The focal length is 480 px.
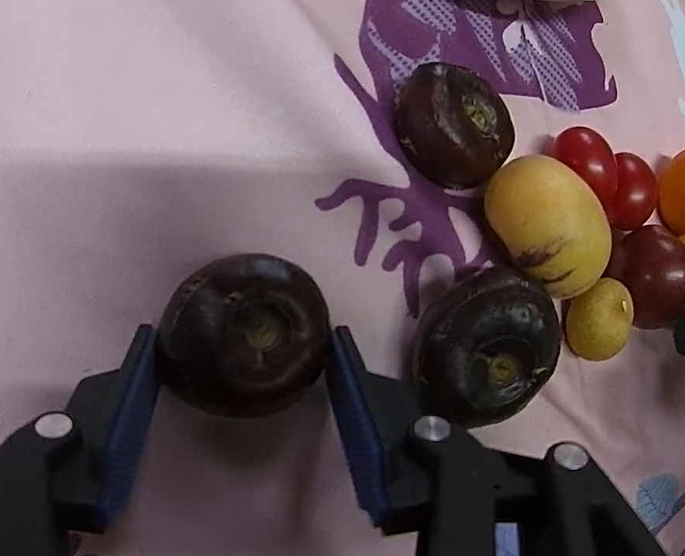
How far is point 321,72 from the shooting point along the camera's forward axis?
137 mm

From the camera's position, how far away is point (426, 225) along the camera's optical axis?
0.463 ft

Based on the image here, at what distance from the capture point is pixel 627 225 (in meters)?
0.168

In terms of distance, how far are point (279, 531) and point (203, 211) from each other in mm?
95

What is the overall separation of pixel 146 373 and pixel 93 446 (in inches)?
1.13

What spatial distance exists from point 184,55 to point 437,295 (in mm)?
109

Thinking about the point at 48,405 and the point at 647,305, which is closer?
the point at 48,405

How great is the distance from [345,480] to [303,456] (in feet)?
0.049

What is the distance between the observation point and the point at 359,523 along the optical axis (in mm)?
131

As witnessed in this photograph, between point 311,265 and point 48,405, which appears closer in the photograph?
point 48,405

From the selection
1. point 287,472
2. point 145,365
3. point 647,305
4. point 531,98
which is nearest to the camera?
point 145,365

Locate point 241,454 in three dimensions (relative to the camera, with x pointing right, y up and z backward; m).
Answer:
(-0.025, -0.049, -0.122)

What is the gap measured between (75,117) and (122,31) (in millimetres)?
34

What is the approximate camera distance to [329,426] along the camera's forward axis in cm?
13.2

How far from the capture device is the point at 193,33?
0.132m

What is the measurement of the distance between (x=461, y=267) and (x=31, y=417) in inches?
5.12

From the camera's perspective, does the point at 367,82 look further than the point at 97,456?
Yes

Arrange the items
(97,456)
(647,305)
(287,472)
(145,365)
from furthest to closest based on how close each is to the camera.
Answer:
(647,305), (287,472), (145,365), (97,456)

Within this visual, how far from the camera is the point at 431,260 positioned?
14.6 cm

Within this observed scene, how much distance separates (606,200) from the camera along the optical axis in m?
0.157

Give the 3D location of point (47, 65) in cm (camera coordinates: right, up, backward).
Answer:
(-8.9, 6.5, -11.6)

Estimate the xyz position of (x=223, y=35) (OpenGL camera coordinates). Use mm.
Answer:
(-36, 77, -135)

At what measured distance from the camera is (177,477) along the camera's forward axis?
116 mm
